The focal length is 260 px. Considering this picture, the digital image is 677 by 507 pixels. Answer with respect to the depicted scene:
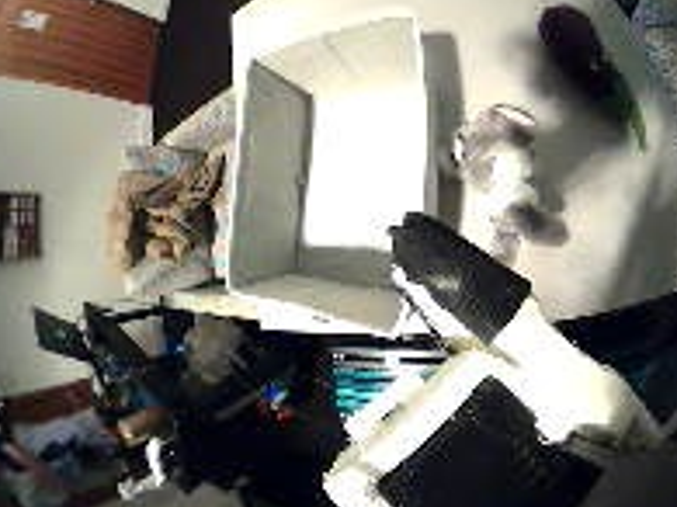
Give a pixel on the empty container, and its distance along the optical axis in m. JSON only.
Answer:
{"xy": [338, 154], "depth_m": 0.411}

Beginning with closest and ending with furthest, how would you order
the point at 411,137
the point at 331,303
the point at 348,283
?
the point at 331,303 → the point at 411,137 → the point at 348,283

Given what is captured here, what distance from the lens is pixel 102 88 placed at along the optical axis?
1565 millimetres

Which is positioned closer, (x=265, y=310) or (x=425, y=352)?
(x=425, y=352)

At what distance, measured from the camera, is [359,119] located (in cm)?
38.9

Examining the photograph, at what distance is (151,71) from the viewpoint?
2.01 metres

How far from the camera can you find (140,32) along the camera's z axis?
1.78m

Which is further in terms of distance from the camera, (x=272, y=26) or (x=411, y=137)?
(x=272, y=26)

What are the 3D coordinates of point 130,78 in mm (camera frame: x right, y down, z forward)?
(-2100, -1790, 1809)

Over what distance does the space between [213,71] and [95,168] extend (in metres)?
1.35

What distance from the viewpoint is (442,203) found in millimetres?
360

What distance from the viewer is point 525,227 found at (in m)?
0.25

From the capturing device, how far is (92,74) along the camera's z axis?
143.4 centimetres

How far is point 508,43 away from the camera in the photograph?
0.924 ft

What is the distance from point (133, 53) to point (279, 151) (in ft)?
10.39

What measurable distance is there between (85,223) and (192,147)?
5.112 ft

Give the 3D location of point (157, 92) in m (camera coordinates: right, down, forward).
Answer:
(-1.855, -1.681, 2.036)

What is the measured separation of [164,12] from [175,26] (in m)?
0.61
